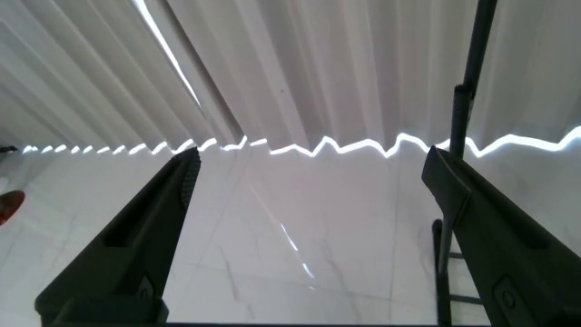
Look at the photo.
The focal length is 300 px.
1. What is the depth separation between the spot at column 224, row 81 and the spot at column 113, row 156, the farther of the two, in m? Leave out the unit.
0.59
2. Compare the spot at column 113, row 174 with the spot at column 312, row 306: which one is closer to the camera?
spot at column 312, row 306
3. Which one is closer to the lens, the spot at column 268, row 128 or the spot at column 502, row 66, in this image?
spot at column 502, row 66
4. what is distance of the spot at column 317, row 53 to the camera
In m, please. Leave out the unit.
1.04
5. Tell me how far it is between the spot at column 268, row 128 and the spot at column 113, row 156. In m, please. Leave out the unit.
1.10
